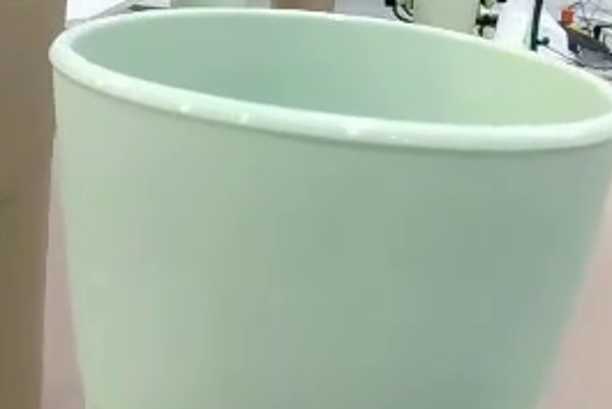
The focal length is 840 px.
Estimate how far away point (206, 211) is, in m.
0.094
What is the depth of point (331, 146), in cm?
8.7
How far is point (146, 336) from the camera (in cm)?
10.7
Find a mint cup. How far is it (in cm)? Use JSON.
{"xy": [333, 213], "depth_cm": 9.1}
